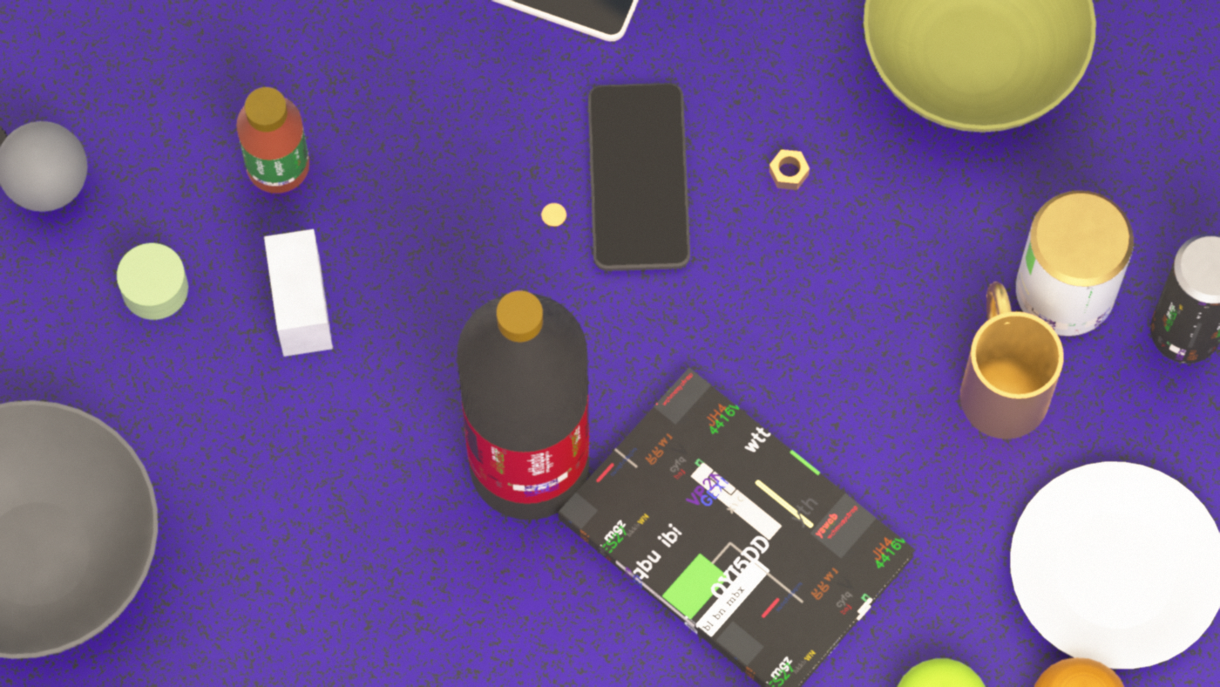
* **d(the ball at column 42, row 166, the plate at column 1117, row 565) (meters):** 0.84
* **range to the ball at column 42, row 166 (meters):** 2.73
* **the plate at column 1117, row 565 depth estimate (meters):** 2.68
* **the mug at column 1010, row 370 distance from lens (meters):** 2.73
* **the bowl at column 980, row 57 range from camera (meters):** 2.82
